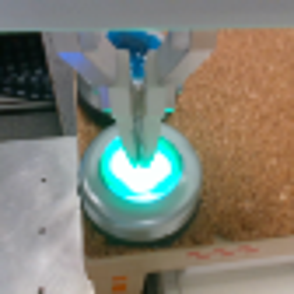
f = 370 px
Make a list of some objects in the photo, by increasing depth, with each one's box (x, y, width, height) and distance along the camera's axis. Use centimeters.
round silver push light: [77, 122, 126, 120], 18.8 cm
white metal plate: [0, 136, 91, 158], 69.1 cm
black keyboard: [0, 35, 56, 73], 172.2 cm

